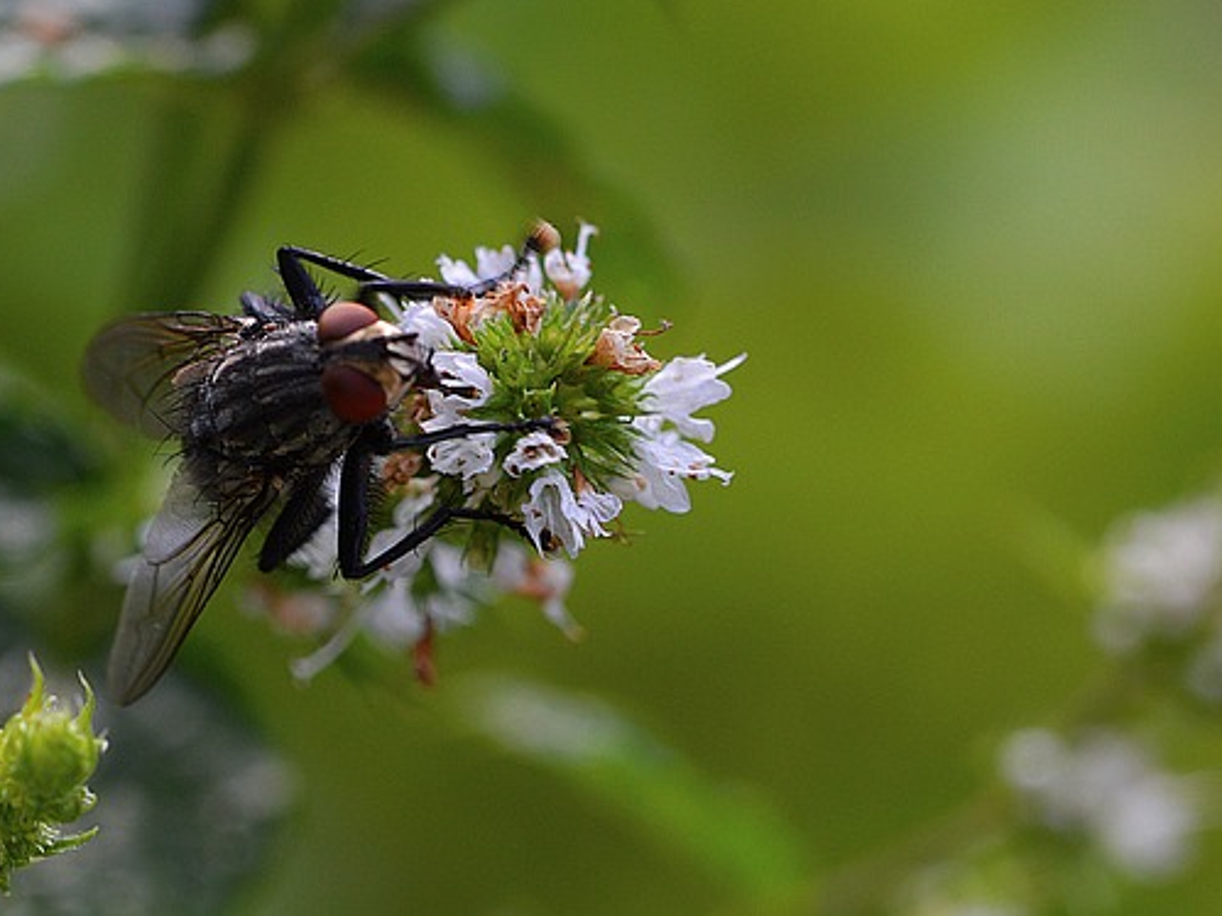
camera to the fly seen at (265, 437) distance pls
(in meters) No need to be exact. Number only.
0.07
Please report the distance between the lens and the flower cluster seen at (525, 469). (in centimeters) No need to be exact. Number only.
7
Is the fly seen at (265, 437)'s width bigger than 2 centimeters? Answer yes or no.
No
